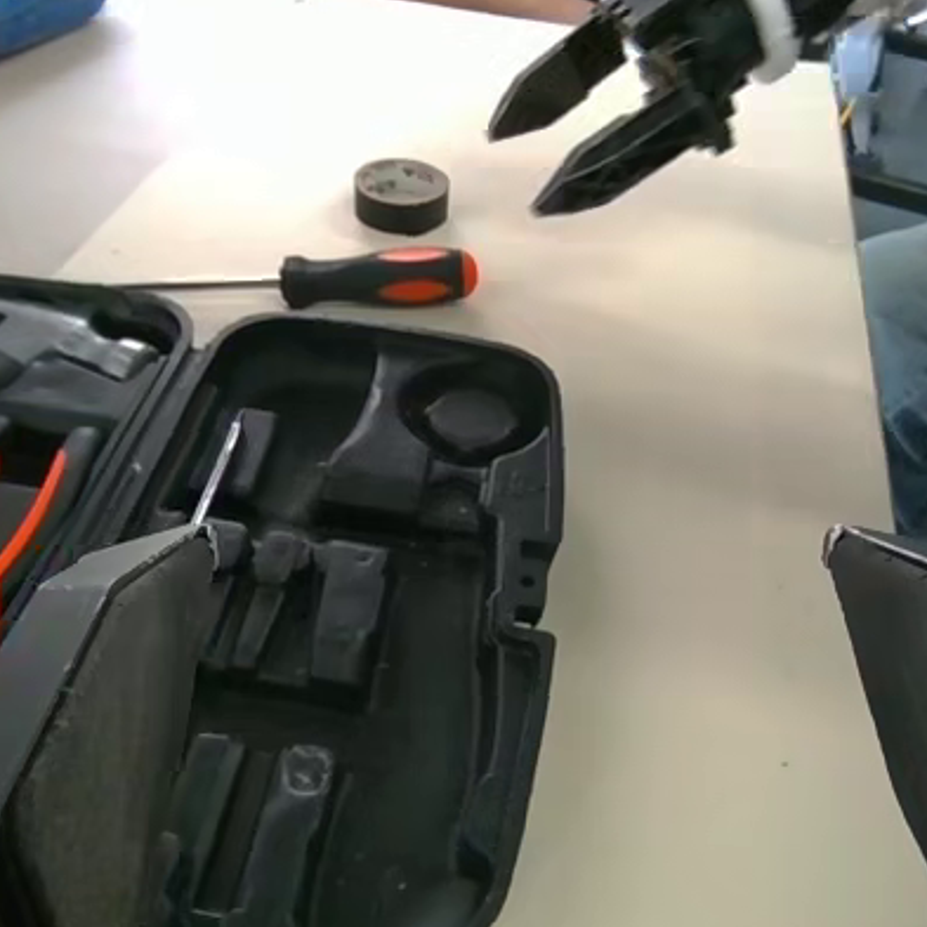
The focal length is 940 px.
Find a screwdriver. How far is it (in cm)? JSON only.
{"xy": [399, 277], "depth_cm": 42.4}
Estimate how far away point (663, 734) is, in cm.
28.2
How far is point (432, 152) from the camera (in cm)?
54.5
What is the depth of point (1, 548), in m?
0.295
